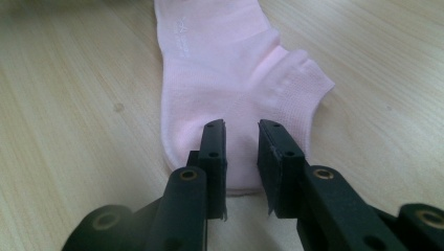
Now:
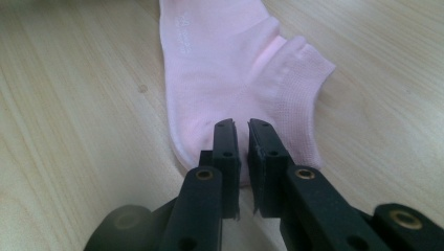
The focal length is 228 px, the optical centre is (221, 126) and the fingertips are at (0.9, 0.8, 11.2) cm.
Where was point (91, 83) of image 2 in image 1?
[62, 101]
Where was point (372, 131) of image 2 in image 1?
[355, 150]
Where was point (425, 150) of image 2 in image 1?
[407, 169]
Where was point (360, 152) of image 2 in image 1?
[344, 172]
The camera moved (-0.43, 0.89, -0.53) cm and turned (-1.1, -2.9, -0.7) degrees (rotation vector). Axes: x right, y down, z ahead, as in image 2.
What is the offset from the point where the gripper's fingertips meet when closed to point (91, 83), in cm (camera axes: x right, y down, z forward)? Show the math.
Match in image 1: (62, 101)
Lens distortion: small
With the camera's turn undone = (62, 101) rotated by (1.1, 2.9, 0.7) degrees = (79, 96)
Parallax in y = 96 − 83 = 13 px
Pixels from centre = 96 − 126 = -30 px
Depth = (focal length × move down − pixels from centre × move ahead) / parallax = (228 × 0.89 − (-30) × (-0.53)) / 13 = (202.92 − 15.9) / 13 = 187.02 / 13 = 14.4 cm
Right of the camera = (x − centre x) × depth / focal length = (91 − 221) × 14.4 / 228 = -8.2 cm
Down from the camera = (y − centre y) × depth / focal length = (83 − 126) × 14.4 / 228 = -2.7 cm
Offset = (right, down, depth) − fingertips = (-8.2, -2.7, 14.4) − (0.9, 0.8, 11.2) = (-9.1, -3.5, 3.2) cm
Would closing now pinch that exact spot? no
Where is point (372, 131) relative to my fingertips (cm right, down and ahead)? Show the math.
Match in image 1: (355, 150)
Lens distortion: small
With the camera's turn undone = (355, 150) rotated by (1.1, 2.9, 0.7) degrees = (370, 148)
Parallax in y = 148 − 131 = 17 px
Pixels from centre = 148 − 126 = 22 px
Depth = (focal length × move down − pixels from centre × move ahead) / parallax = (228 × 0.89 − 22 × (-0.53)) / 17 = (202.92 − (-11.66)) / 17 = 214.58 / 17 = 12.6 cm
Right of the camera = (x − centre x) × depth / focal length = (372 − 221) × 12.6 / 228 = 8.3 cm
Down from the camera = (y − centre y) × depth / focal length = (131 − 126) × 12.6 / 228 = 0.3 cm
Offset = (right, down, depth) − fingertips = (8.3, 0.3, 12.6) − (0.9, 0.8, 11.2) = (7.4, -0.5, 1.4) cm
Would closing now pinch that exact spot? no
